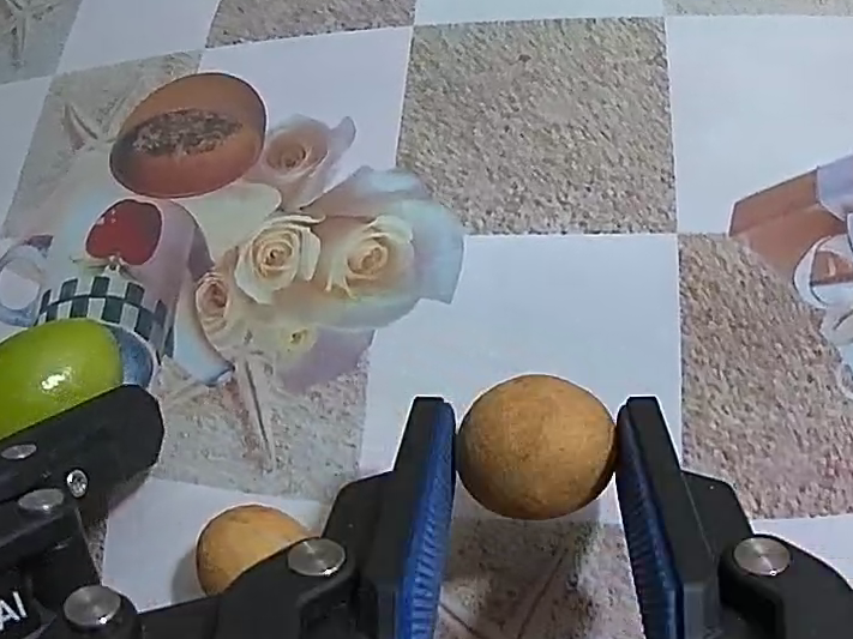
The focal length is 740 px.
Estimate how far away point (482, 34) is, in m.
0.188
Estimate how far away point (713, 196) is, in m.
0.161
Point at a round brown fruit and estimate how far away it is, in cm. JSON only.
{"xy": [538, 447], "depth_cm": 11.0}
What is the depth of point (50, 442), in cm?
11.1
